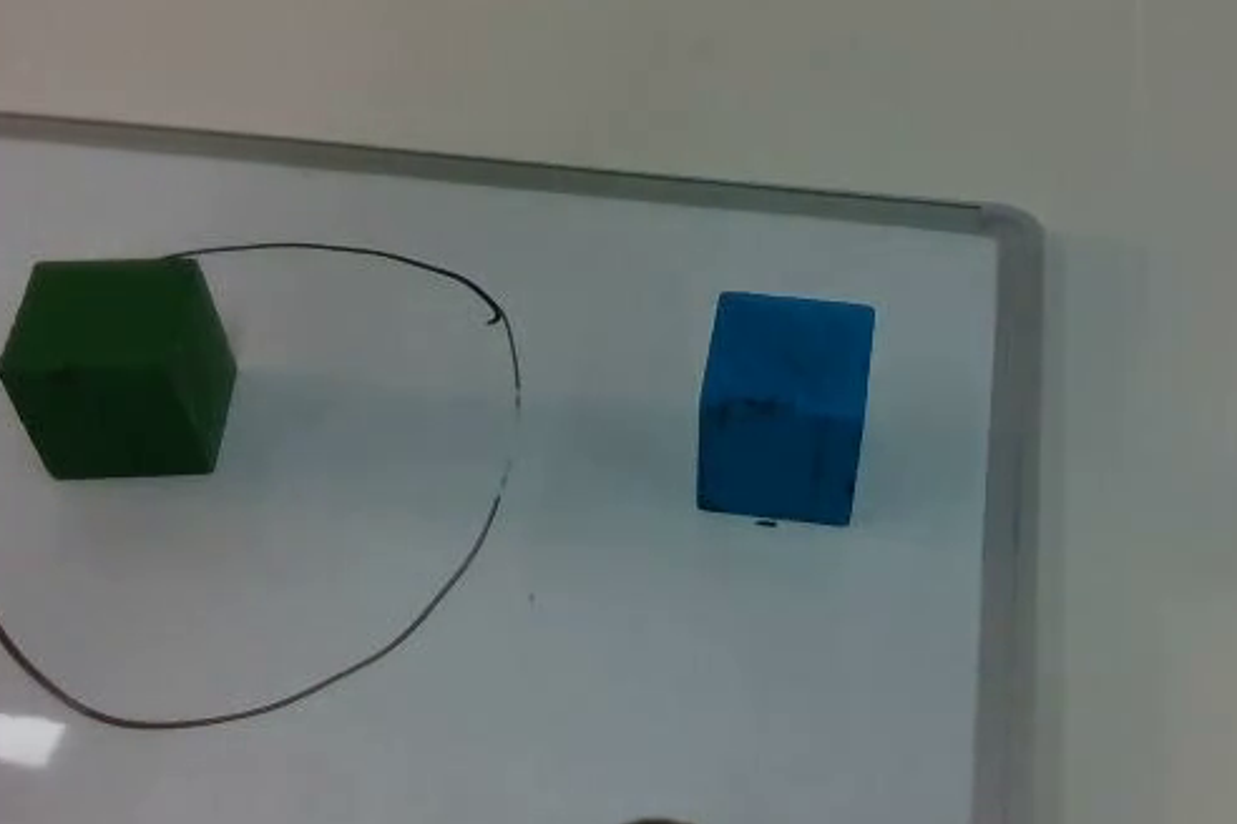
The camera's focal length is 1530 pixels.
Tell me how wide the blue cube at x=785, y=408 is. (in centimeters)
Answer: Best guess: 4.9 centimeters.
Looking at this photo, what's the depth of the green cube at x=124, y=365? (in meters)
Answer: 0.451 meters.
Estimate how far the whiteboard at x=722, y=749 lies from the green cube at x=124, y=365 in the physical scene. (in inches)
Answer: Somewhere around 8.2 inches.
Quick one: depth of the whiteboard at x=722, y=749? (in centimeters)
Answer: About 42.7 centimeters from the camera.
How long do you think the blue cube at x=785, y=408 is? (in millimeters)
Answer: Somewhere around 70 millimeters.
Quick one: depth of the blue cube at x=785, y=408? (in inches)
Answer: Roughly 17.5 inches from the viewpoint.
